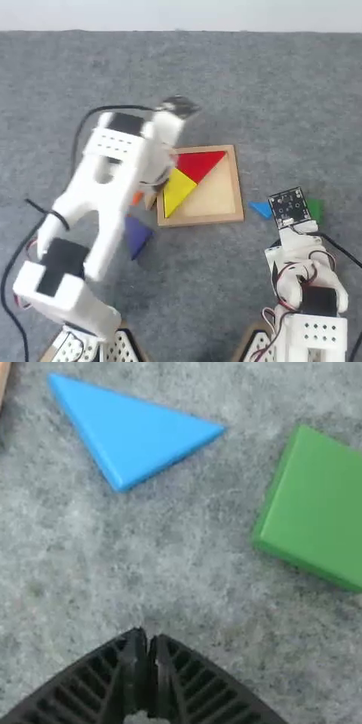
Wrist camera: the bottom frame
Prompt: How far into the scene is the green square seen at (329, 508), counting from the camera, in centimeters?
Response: 14.3

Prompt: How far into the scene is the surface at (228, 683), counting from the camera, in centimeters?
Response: 10.5

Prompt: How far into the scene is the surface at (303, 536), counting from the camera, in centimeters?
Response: 14.0

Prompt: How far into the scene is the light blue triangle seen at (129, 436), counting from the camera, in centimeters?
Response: 13.7

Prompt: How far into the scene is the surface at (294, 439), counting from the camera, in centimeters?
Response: 14.5

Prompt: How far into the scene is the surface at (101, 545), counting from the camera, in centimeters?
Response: 13.9

